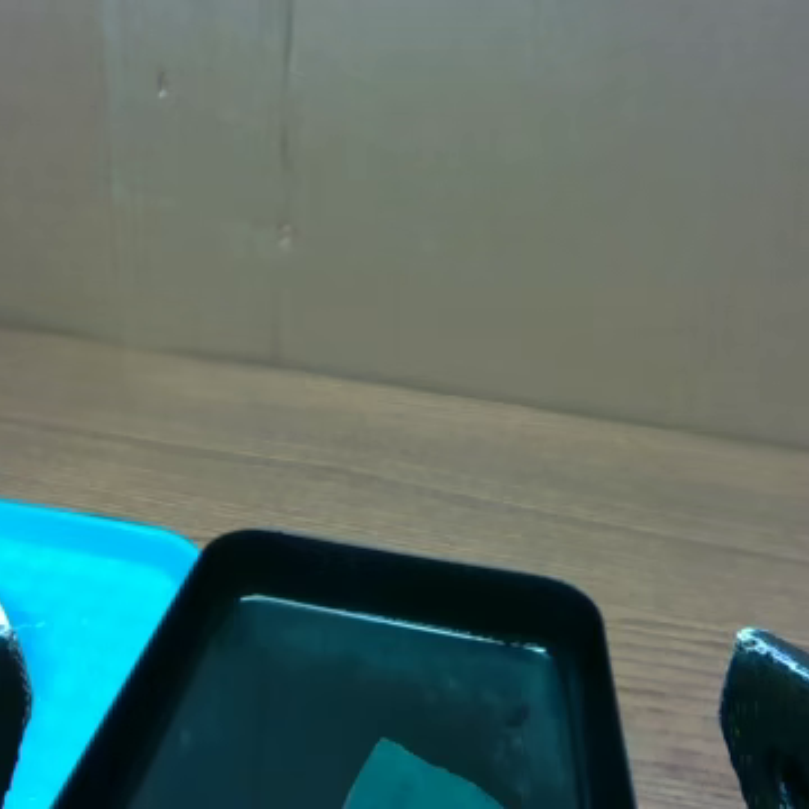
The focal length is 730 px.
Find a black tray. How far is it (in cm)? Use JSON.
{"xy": [401, 580], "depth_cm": 35.9}
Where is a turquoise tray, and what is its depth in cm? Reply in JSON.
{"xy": [86, 596], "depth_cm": 36.3}
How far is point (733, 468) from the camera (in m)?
0.565
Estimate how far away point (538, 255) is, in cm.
57.6
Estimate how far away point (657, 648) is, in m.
0.372
